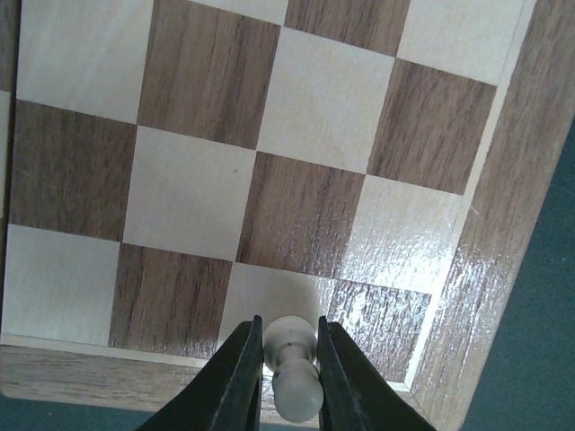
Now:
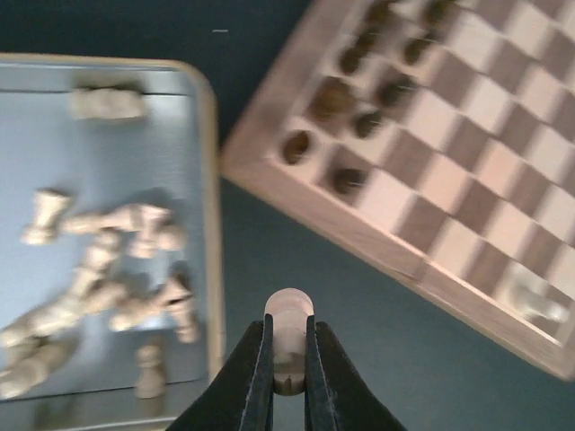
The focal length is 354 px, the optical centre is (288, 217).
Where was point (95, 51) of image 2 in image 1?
out of view
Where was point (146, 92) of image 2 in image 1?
out of view
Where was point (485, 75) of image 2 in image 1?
out of view
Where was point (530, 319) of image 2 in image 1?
hidden
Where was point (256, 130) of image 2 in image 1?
out of view
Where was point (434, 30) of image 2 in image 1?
out of view
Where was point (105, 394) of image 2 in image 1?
out of view
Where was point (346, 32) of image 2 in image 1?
out of view
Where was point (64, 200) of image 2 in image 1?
out of view
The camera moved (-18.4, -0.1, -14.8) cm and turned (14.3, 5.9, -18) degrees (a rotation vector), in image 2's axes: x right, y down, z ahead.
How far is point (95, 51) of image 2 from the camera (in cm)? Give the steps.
In image 1: out of view, so can't triangulate
Estimated depth ≈ 21.5 cm
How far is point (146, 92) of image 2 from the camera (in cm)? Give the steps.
In image 1: out of view, so can't triangulate
Estimated depth ≈ 21.7 cm
